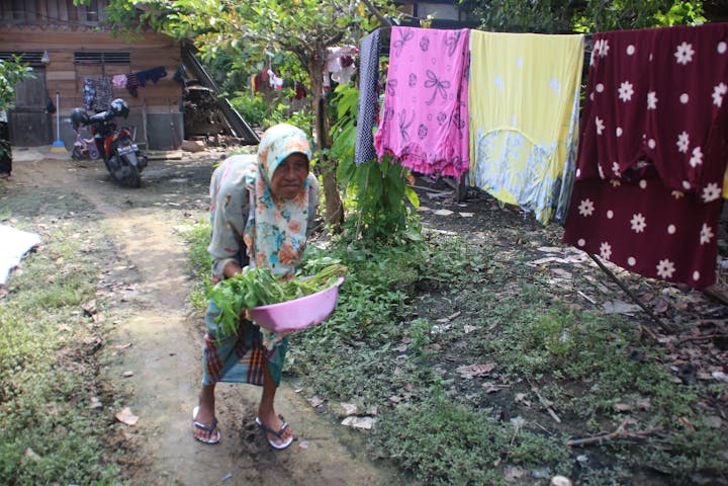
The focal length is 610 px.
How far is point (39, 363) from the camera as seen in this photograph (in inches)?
157

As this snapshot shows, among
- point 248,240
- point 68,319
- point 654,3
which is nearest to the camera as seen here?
point 248,240

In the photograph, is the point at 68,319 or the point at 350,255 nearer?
the point at 68,319

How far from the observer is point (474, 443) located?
327cm

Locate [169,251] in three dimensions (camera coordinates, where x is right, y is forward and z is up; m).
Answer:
(-2.11, 6.68, -0.09)

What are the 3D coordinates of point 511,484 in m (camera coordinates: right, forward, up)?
(0.71, 2.98, -1.17)

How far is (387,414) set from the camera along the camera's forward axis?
3592 millimetres

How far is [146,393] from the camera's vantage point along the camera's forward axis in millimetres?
3832

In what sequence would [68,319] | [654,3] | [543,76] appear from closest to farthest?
1. [543,76]
2. [68,319]
3. [654,3]

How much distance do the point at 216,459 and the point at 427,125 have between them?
2792mm

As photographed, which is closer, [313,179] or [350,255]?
[313,179]

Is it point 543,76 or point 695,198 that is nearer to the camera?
point 695,198

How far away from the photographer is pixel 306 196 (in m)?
3.10

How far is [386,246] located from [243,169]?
3.13 meters

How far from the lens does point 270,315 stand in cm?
264

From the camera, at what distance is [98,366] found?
415 cm

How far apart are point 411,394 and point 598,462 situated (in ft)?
3.71

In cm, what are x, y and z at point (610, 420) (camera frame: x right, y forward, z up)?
(136, 339, -98)

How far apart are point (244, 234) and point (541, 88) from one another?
2058mm

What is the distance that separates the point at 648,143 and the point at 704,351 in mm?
1713

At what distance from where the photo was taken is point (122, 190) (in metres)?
9.84

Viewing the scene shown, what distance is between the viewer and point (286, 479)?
313cm

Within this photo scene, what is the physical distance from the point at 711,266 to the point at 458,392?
62.4 inches
